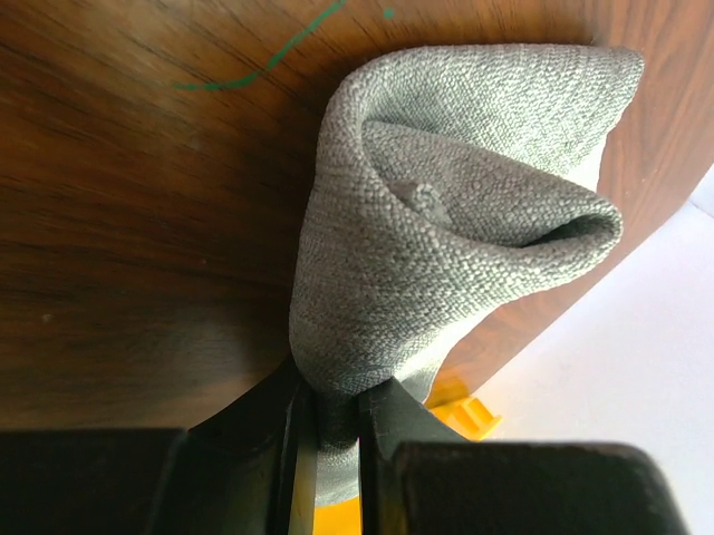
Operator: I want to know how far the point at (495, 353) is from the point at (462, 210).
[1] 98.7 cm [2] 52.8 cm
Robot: 2
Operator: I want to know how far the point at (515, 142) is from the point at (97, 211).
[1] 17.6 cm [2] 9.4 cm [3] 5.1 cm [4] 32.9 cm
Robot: 2
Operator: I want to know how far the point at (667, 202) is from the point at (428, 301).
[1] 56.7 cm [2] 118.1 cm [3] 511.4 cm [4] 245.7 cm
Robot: 1
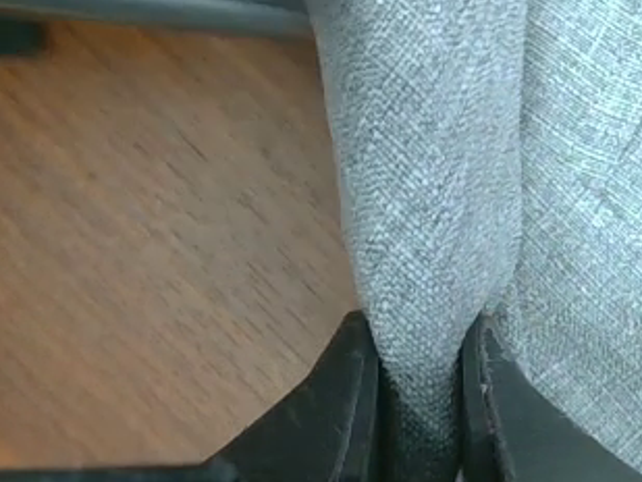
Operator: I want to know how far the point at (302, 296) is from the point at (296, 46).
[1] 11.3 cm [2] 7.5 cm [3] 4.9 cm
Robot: 3
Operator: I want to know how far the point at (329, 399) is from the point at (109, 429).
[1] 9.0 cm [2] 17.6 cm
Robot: 1
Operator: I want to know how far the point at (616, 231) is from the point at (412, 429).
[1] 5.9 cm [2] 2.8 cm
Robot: 1
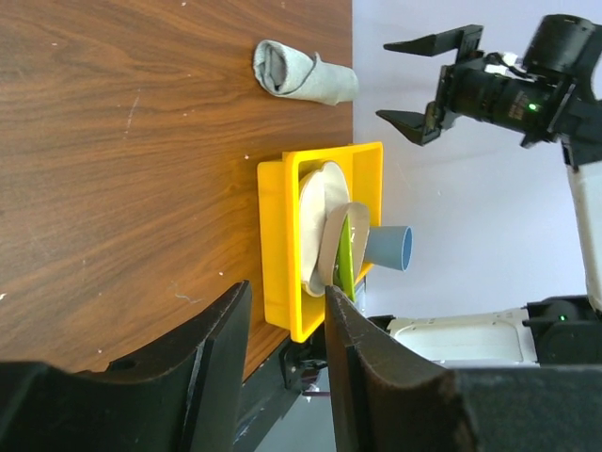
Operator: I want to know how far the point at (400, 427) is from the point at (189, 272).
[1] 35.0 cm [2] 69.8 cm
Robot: 1
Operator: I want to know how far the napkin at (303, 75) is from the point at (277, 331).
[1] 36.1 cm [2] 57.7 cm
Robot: 1
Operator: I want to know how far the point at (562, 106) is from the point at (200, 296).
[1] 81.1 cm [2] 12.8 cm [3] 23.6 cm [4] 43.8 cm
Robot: 4
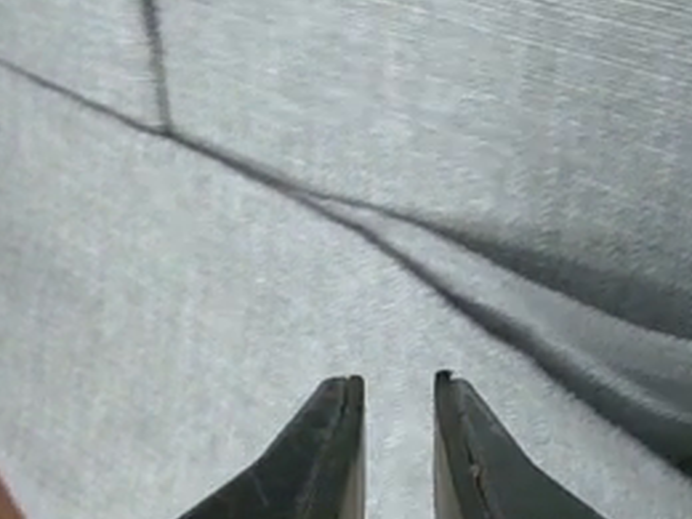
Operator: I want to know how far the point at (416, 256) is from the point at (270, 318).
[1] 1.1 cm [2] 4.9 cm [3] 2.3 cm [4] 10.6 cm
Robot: 2
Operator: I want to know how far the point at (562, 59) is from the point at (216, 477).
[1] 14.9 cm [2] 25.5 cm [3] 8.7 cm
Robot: 1
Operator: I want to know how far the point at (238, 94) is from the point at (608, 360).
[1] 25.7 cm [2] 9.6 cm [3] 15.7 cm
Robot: 2
